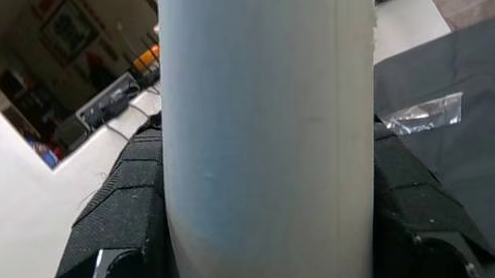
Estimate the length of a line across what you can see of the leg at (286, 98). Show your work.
Real size ≈ 3.2 cm
Opposite edges: (163, 101), (372, 96)
Apparent size = √((372 − 163)² + (101 − 96)²) = 209 px
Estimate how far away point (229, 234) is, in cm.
5.9
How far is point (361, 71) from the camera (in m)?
0.06
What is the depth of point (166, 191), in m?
0.07
